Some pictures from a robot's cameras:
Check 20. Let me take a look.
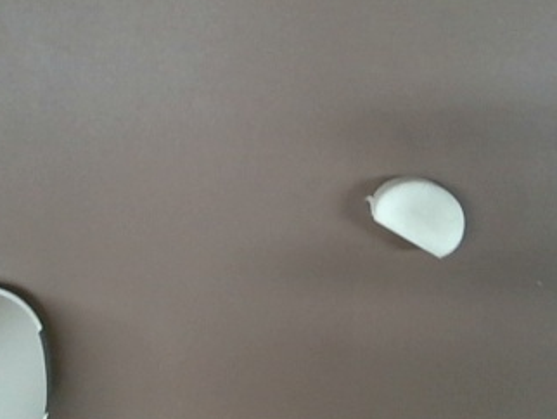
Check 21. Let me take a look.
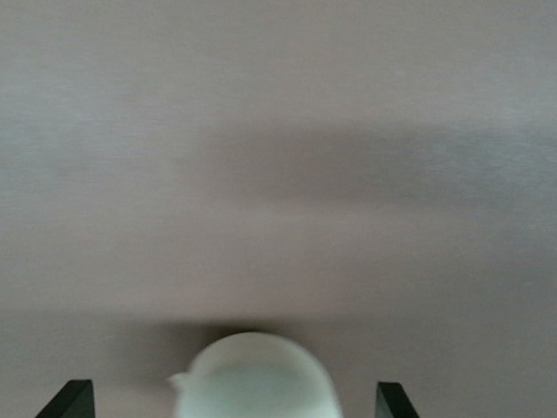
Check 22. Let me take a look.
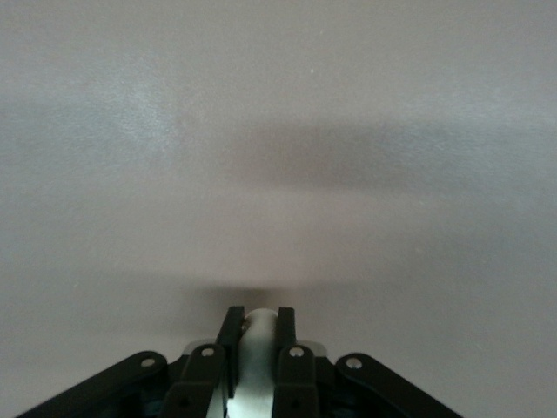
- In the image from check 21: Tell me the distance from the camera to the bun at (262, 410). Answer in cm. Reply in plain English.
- Roughly 16.9 cm.
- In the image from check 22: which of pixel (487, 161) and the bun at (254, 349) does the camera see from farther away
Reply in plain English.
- Pixel (487, 161).
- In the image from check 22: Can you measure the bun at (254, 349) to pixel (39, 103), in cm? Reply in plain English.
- Somewhere around 14.7 cm.
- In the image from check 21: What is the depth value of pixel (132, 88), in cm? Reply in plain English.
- About 18.3 cm from the camera.
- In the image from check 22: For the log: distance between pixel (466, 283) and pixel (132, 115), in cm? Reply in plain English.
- Roughly 19.1 cm in a straight line.
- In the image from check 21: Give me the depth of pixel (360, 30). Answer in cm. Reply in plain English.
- Approximately 18.6 cm.
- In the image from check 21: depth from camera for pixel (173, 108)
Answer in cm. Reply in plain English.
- 18.5 cm, roughly.
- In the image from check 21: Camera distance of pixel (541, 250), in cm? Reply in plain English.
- 20.2 cm.
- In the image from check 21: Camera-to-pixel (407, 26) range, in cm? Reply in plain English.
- The camera is 18.7 cm from pixel (407, 26).
